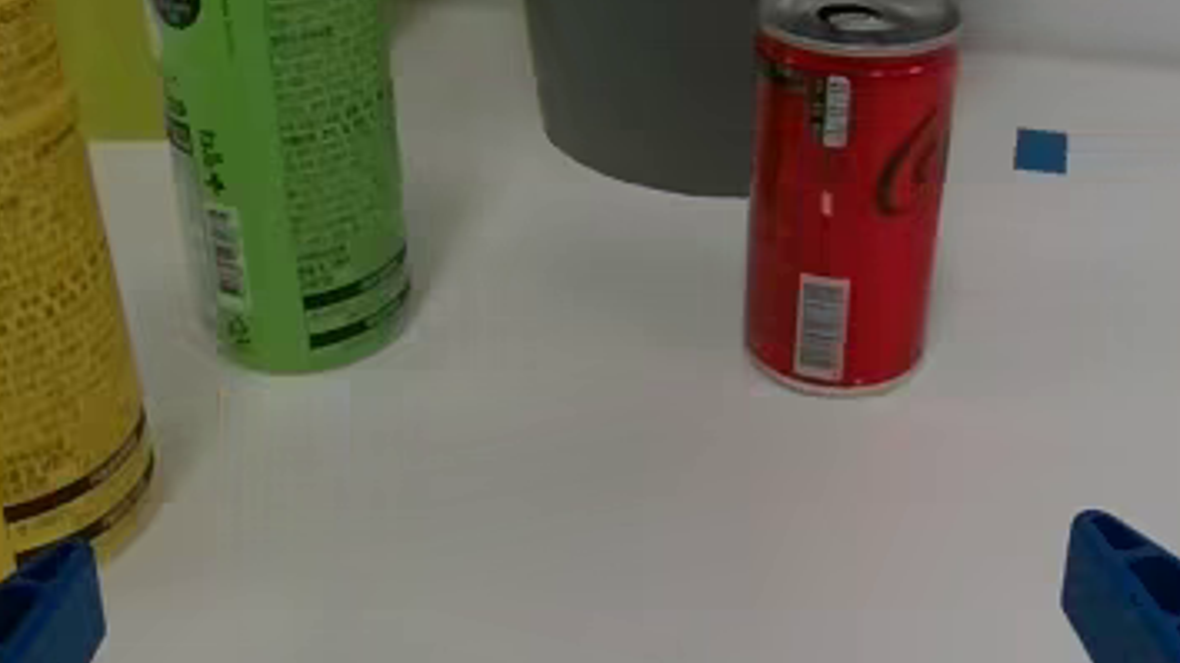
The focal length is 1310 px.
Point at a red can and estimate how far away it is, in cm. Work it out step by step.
Location: (855, 111)
Edges: (755, 182), (941, 190)
Span in the image = sqrt((941 - 755)^2 + (190 - 182)^2) = 186 px
Actual span ≈ 4.8 cm
Depth = focal length * actual span / span in the image = 1310 * 4.8 / 186 = 33.8 cm
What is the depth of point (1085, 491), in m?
0.325
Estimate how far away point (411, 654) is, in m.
0.284
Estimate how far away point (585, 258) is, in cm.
43.2
